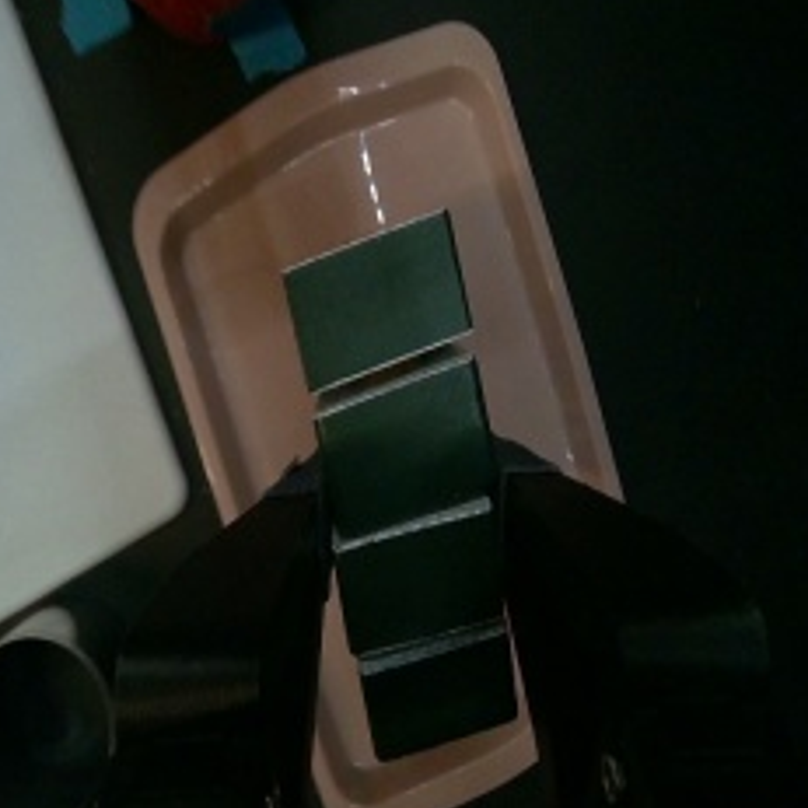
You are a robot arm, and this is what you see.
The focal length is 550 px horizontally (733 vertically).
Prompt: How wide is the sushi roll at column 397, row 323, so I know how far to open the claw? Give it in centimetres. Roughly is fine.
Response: About 4 cm

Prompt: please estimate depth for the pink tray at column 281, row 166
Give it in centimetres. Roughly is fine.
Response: About 21 cm

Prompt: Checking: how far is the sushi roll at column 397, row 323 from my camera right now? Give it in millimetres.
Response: About 110 mm

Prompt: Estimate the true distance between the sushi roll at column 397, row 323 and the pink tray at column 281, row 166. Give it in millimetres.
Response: About 123 mm

